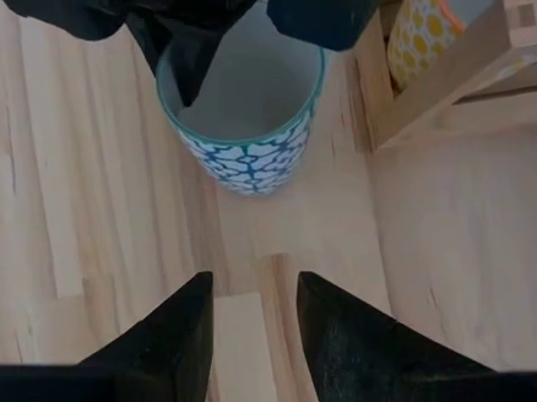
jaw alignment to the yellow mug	right: 9.6 centimeters, then up: 8.4 centimeters
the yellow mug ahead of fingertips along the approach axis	13.0 centimeters
